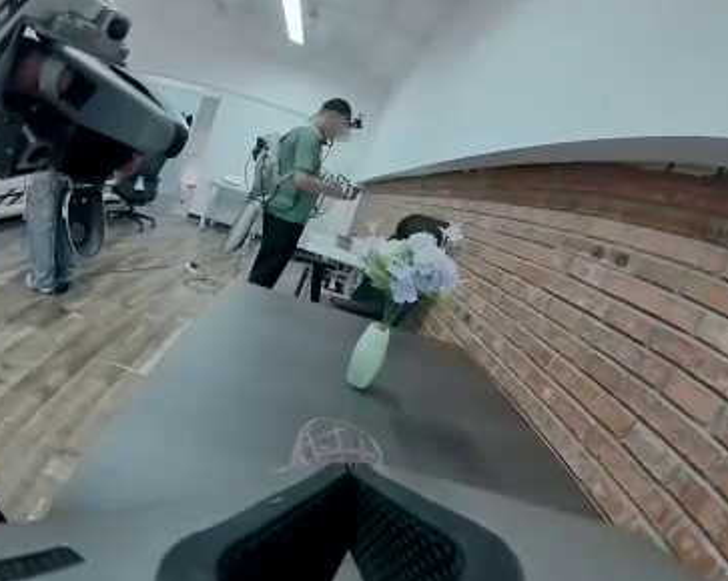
pixel x=125, y=411/pixel x=289, y=57 closer to camera: pixel x=125, y=411
pixel x=396, y=439 depth (from camera) (mm): 453
pixel x=472, y=363 camera distance (mm): 926
pixel x=149, y=467 depth from viewpoint (mm): 247
pixel x=446, y=189 camera range (mm): 1649
estimated depth of pixel x=293, y=197 (mm): 1854
pixel x=472, y=363 → pixel x=446, y=189 length (mm): 1089
